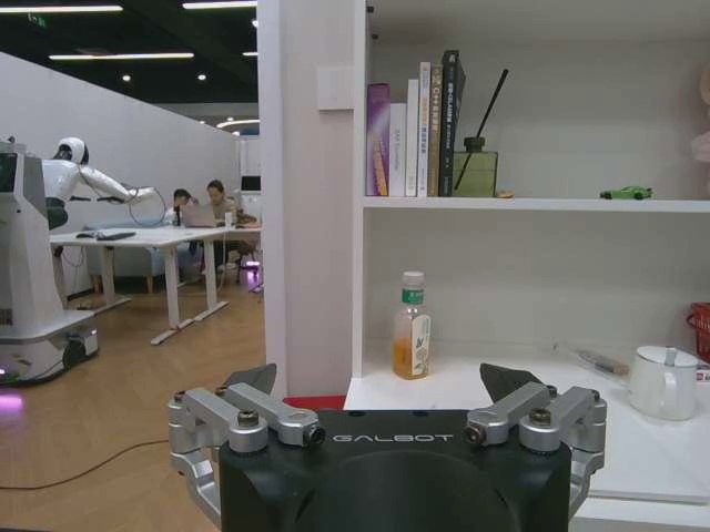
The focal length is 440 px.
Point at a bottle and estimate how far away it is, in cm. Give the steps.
Location: (413, 321)
Endpoints: (409, 379), (415, 272)
Size in pixels = sqrt((415 - 409)**2 + (379 - 272)**2) = 107 px
True size ~ 20.6 cm
Distance = focal length * true size / size in pixels = 440 * 20.6 / 107 = 84.7 cm
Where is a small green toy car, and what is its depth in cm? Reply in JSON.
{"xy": [629, 193], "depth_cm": 78.4}
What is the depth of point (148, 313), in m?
3.860
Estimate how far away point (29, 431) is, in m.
2.002
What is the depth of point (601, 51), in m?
0.909
